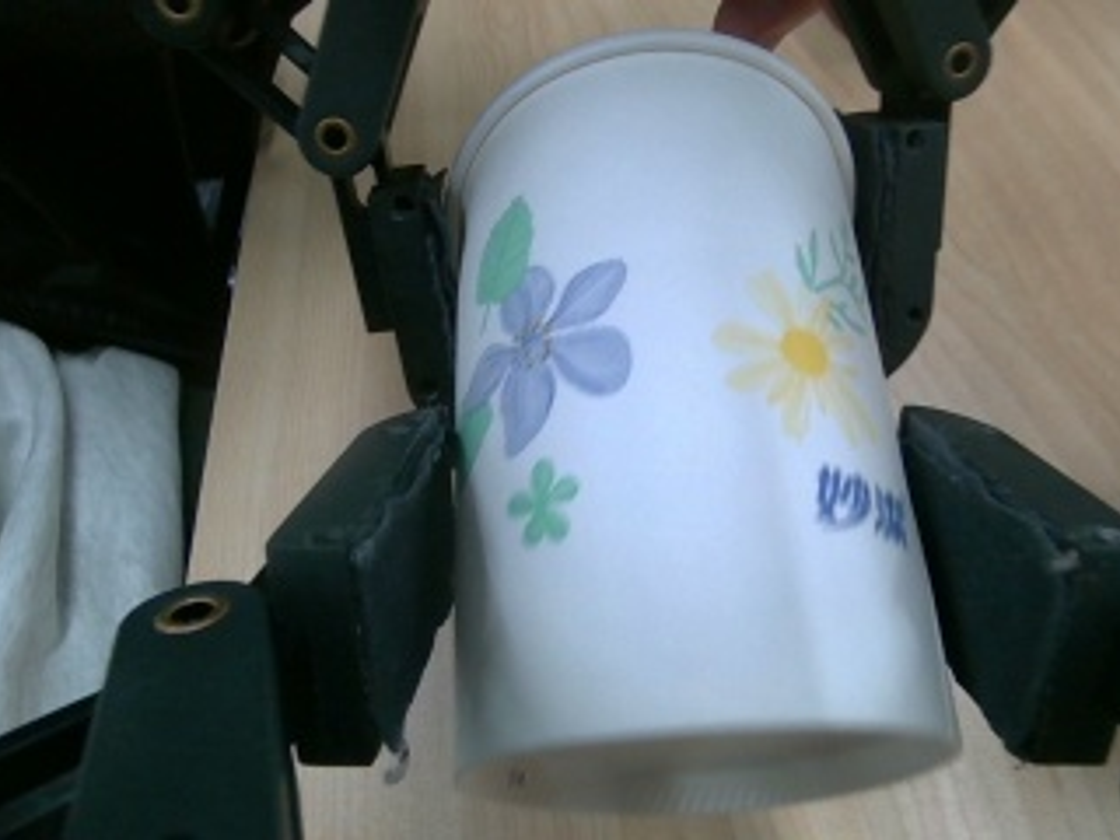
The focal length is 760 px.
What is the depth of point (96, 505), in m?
0.25
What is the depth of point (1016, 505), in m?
0.07
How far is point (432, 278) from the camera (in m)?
0.11
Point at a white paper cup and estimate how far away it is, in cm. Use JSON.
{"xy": [701, 673], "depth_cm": 6.3}
